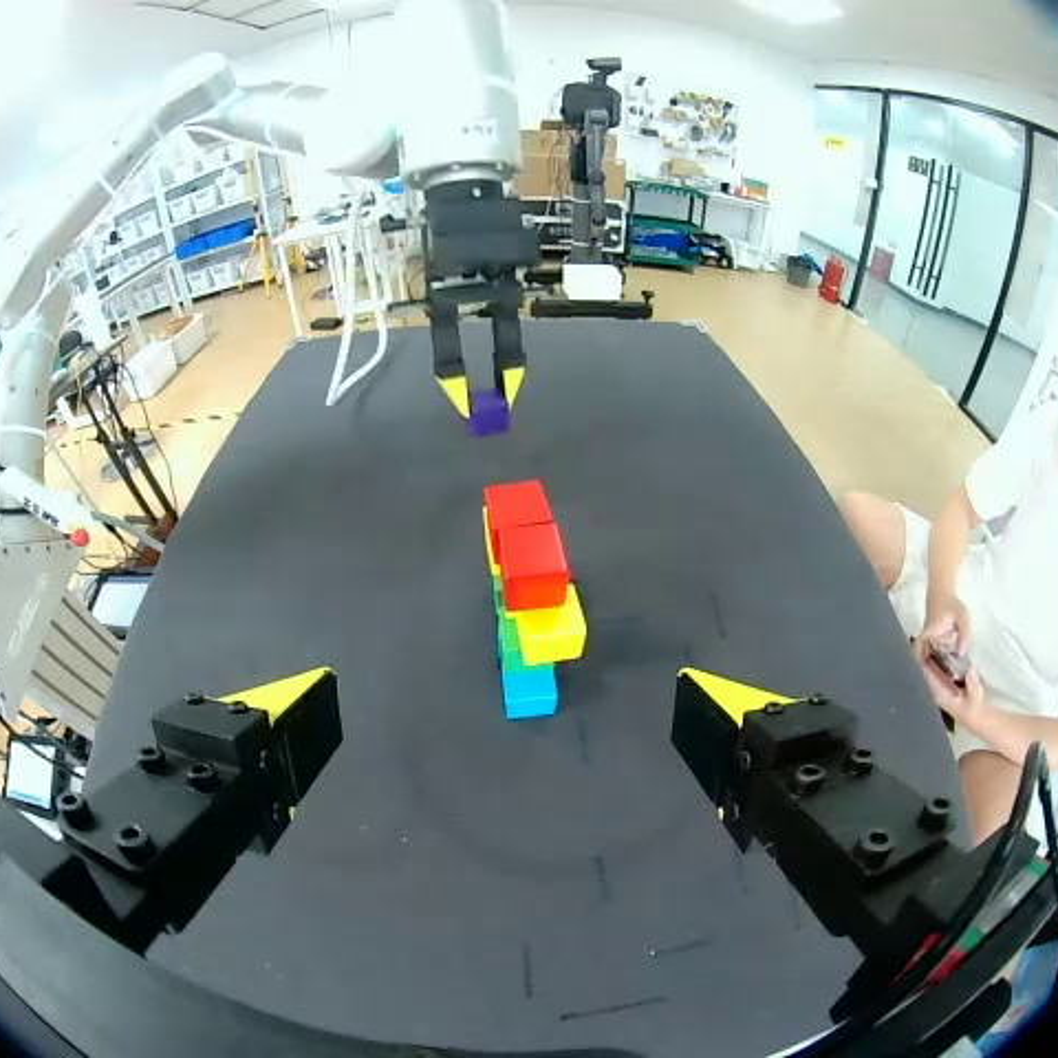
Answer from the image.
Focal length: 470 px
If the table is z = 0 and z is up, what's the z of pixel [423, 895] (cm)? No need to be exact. 0 centimeters
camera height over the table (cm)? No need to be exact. 28 centimeters
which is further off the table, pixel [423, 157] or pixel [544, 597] pixel [423, 157]
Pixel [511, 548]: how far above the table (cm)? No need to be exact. 12 centimeters
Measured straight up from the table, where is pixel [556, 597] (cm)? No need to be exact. 10 centimeters
